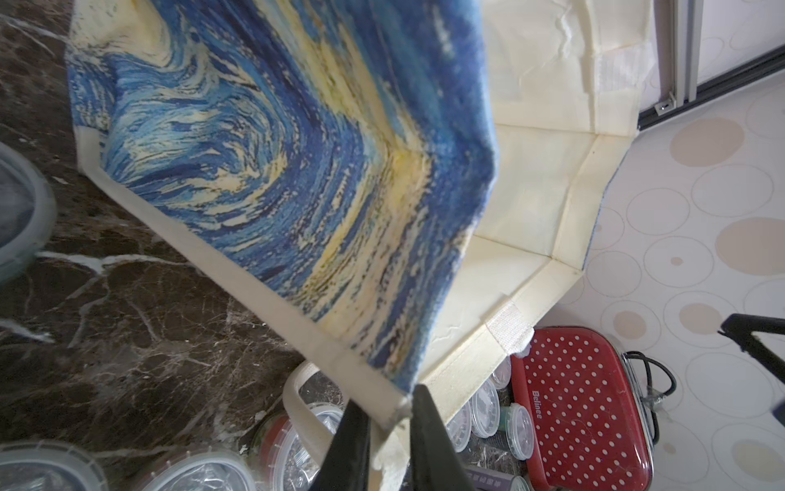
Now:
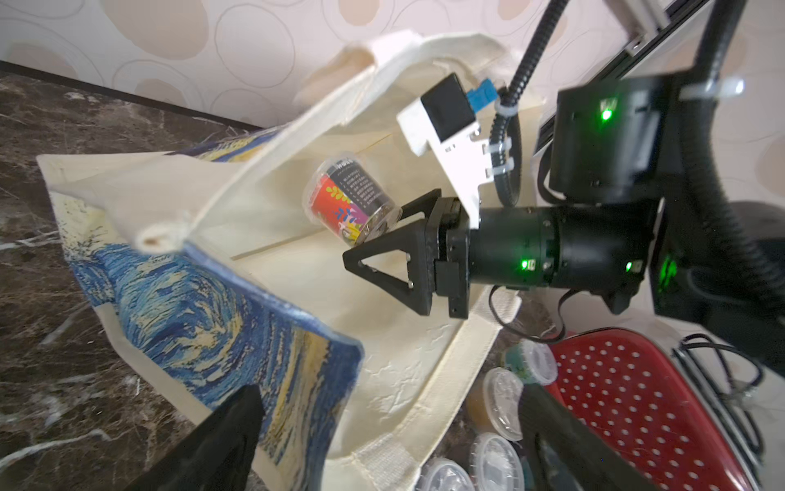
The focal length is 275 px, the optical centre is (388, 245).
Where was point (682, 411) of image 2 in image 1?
[617, 398]
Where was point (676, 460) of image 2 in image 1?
[602, 432]
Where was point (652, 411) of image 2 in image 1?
[595, 394]
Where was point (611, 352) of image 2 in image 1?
[576, 344]
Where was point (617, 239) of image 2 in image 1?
moved
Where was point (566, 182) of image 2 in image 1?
moved
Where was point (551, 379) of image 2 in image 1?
[525, 354]
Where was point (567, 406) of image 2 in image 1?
[527, 380]
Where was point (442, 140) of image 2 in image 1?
moved
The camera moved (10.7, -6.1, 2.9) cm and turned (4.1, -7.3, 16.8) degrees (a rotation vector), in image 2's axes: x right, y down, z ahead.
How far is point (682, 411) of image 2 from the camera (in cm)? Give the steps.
Same point in image 1: (617, 398)
Lens distortion: small, but non-square pixels can throw off triangulation
Estimated depth ≈ 34.5 cm
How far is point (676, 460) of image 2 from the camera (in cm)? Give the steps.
Same point in image 1: (602, 432)
Lens distortion: small, but non-square pixels can throw off triangulation
Estimated depth ≈ 34.7 cm
